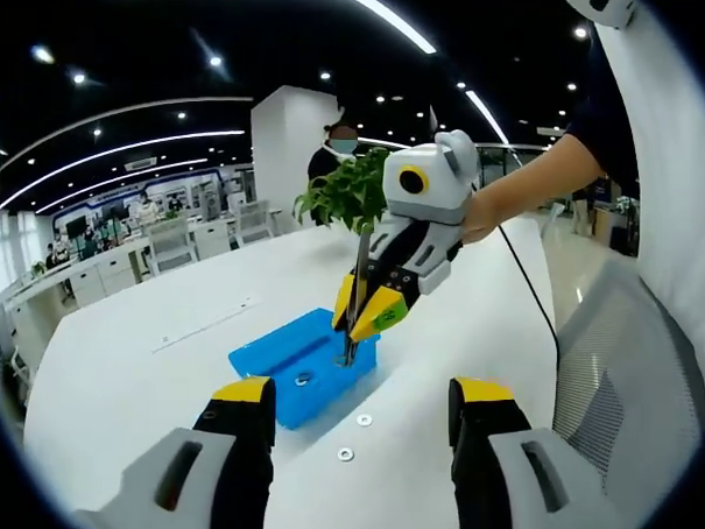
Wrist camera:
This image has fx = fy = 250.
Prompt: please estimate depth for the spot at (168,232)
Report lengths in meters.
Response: 1.895 meters.

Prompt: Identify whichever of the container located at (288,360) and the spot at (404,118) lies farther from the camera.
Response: The spot at (404,118).

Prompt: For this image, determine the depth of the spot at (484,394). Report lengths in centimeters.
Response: 8.2 centimeters.

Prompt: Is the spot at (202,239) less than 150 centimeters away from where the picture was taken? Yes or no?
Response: No.

